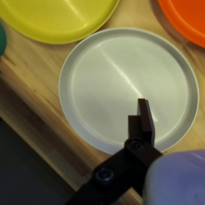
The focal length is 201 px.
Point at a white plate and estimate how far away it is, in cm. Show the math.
Location: (122, 83)
Edges: (59, 93), (198, 86)
Size in pixels = sqrt((198 - 59)**2 + (93 - 86)**2) = 139 px
True size ~ 24.8 cm
Depth = focal length * true size / size in pixels = 201 * 24.8 / 139 = 35.9 cm
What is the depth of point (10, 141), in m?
0.562
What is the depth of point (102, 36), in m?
0.334
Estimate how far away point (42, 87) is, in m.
0.407
